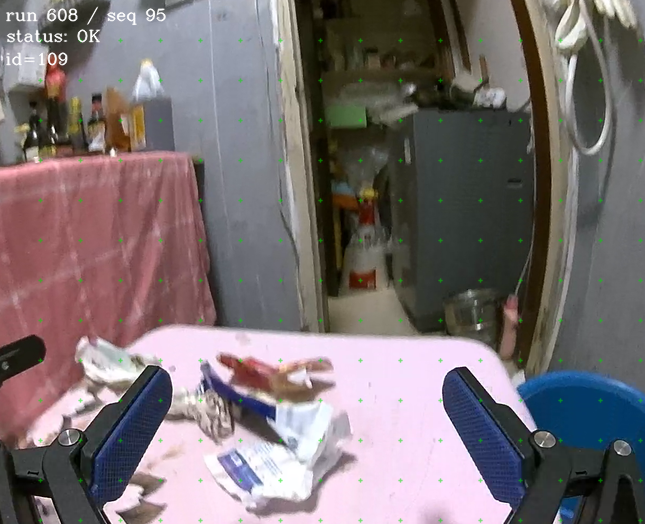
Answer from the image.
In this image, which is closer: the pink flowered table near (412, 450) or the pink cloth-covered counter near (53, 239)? the pink flowered table
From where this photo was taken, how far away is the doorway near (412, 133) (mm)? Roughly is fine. roughly 1036 mm
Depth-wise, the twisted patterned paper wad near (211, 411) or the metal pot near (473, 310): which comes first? the twisted patterned paper wad
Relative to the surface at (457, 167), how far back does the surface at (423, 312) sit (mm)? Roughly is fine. roughly 170 mm
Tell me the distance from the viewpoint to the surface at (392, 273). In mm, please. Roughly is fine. roughly 1681 mm
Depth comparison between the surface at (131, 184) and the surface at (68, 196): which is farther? the surface at (131, 184)
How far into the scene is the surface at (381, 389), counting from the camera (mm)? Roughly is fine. roughly 280 mm
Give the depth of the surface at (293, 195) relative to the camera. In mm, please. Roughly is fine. roughly 758 mm
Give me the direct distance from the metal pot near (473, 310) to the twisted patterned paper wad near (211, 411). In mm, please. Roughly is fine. roughly 930 mm
